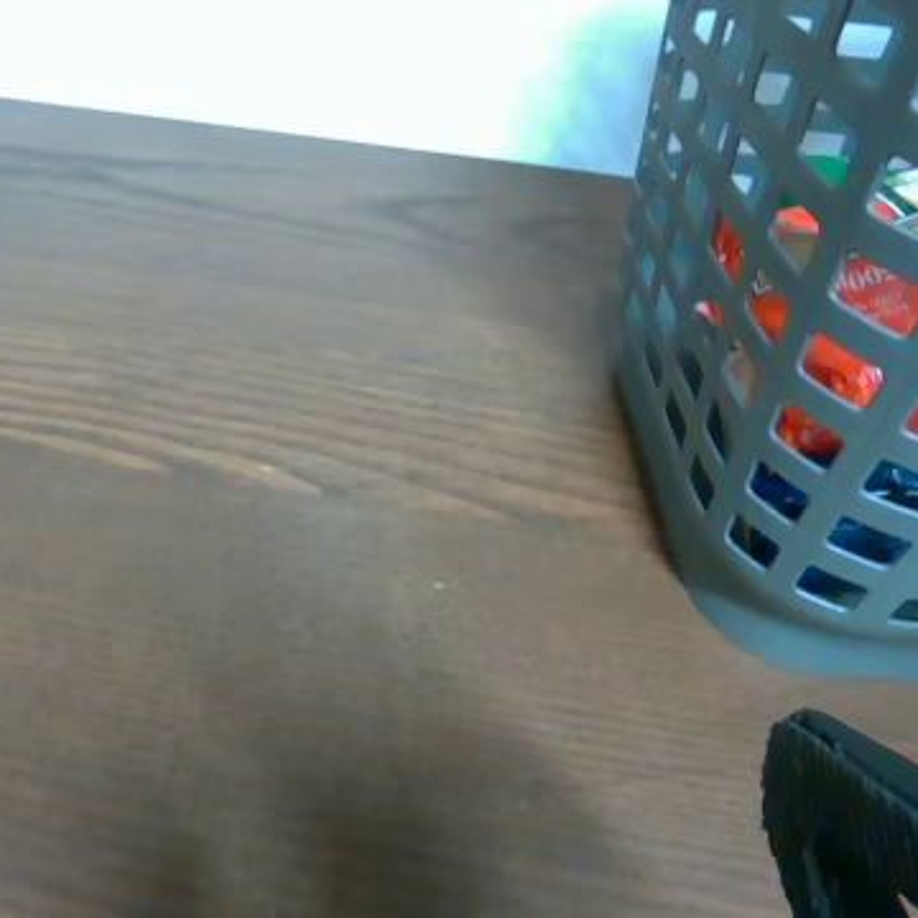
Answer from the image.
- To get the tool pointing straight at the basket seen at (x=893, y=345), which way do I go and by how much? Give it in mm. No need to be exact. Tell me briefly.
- Slide 123 mm to the right and 12 mm up.
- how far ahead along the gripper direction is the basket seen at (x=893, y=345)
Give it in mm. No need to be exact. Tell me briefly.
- Roughly 112 mm.
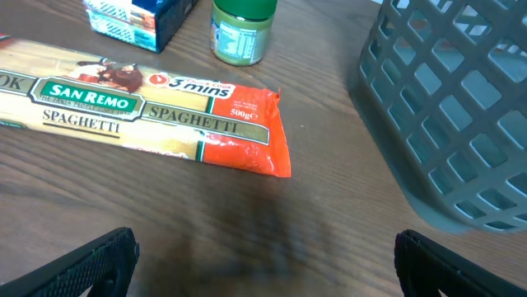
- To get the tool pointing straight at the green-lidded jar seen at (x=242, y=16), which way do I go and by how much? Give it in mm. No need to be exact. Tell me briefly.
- Slide 23 mm to the left and 73 mm up.
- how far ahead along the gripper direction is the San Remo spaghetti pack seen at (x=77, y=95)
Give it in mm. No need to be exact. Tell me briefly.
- Roughly 130 mm.
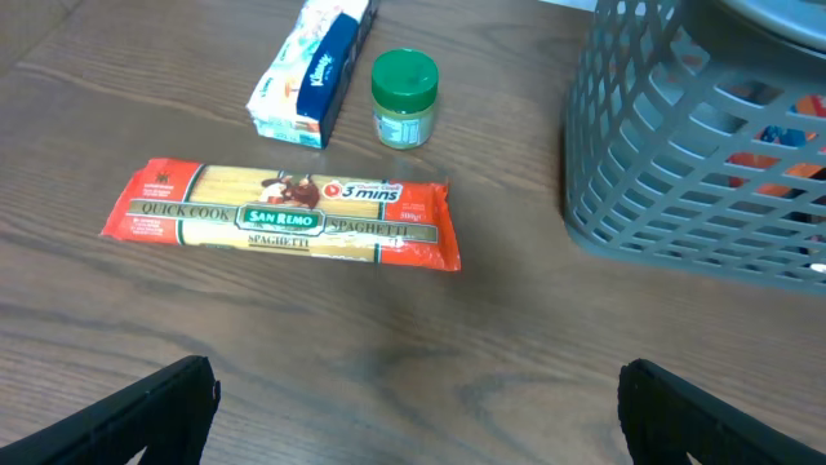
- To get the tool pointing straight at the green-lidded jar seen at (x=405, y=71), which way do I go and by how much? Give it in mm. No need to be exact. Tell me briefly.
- Slide 11 mm to the left and 34 mm up.
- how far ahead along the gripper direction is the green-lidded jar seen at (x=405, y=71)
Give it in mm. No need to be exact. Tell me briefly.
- Roughly 359 mm.
